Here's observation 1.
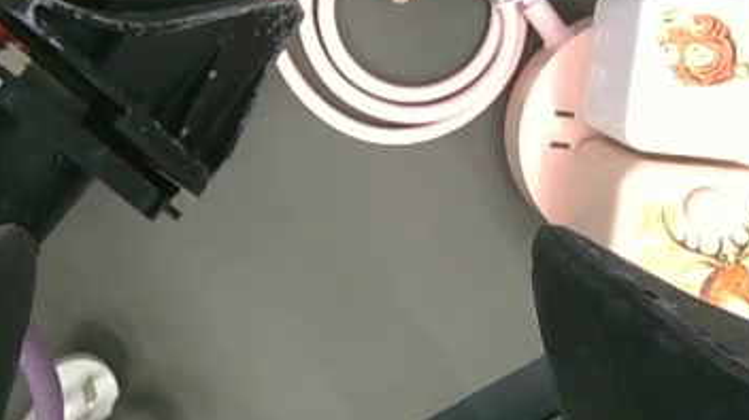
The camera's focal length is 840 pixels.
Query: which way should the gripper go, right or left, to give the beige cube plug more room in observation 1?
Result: Left.
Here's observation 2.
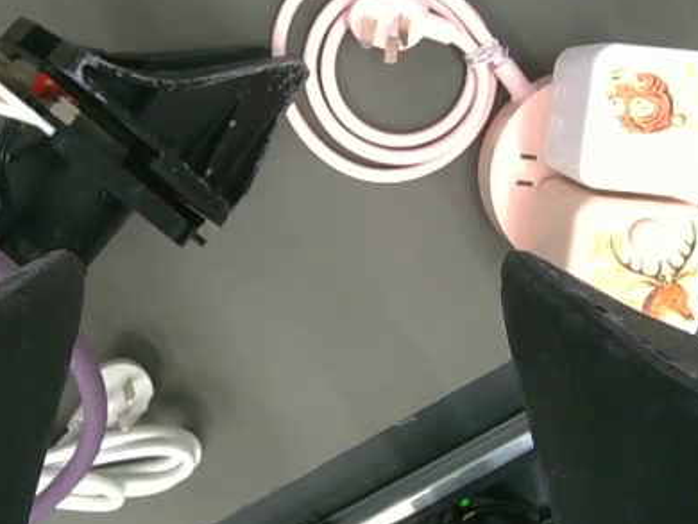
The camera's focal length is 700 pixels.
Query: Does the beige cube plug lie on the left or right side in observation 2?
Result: Right.
